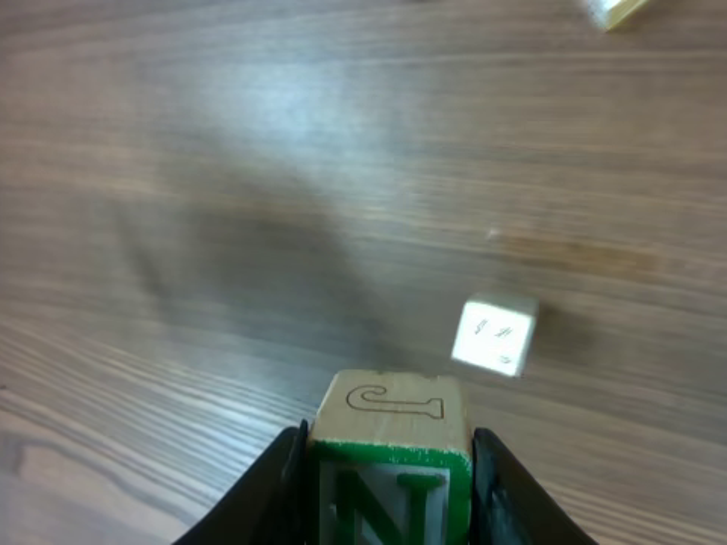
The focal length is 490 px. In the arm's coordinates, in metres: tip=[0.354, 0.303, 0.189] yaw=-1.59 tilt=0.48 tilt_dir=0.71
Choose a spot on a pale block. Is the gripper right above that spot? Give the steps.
Pale block: at (496, 327)
Where the gripper would land: (388, 451)
Gap right in the picture ≈ 0.002 m
Gap up in the picture ≈ -0.001 m
Picture right, in the arm's axes = (cos(yaw), sin(yaw)) = (cos(-1.59), sin(-1.59)) = (-0.019, -1.000)
Picture up, in the arm's axes = (-sin(yaw), cos(yaw)) = (1.000, -0.019)
Move = gap right * picture right + gap up * picture up = 0.002 * (-0.019, -1.000) + (-0.001) * (1.000, -0.019) = (-0.001, -0.002) m
Target = tip + move = (0.354, 0.303) + (-0.001, -0.002) = (0.353, 0.301) m
Distance to move = sqrt((-0.001)^2 + (-0.002)^2) = 0.002 m
Lined up (within 0.02 m)? 0.002 < 0.02, so yes
